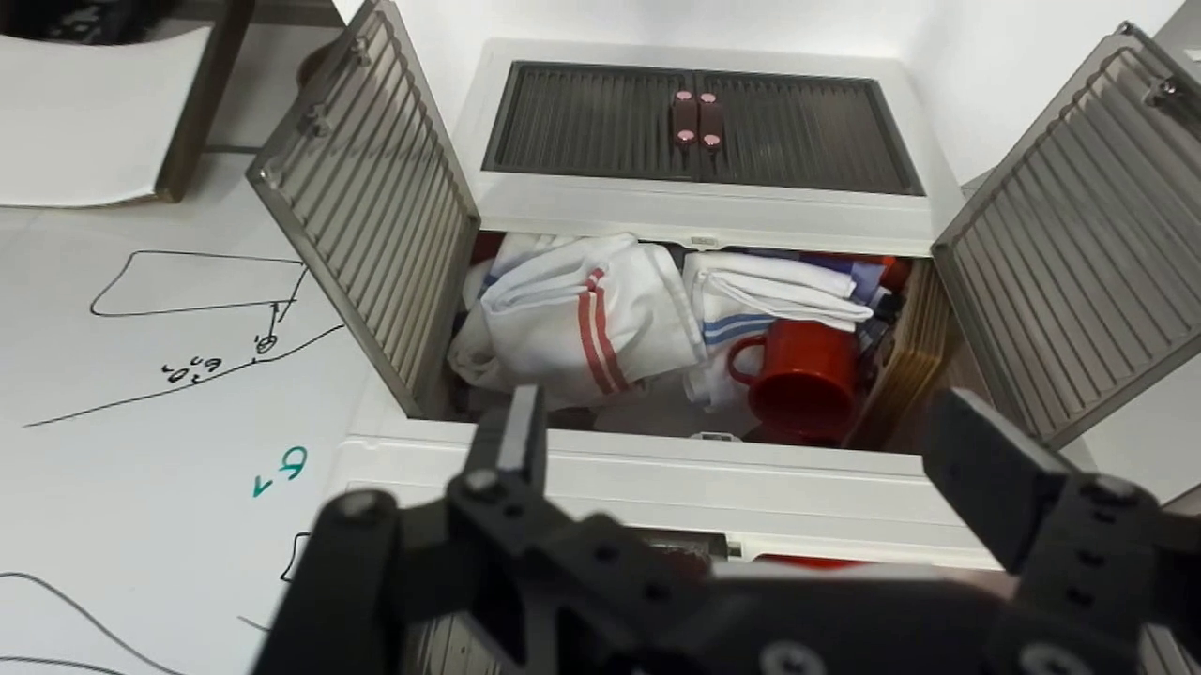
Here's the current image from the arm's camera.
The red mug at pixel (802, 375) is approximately eleven centimetres in width.
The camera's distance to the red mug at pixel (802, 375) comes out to fifty-seven centimetres.
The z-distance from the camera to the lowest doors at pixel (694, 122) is sixty-five centimetres.
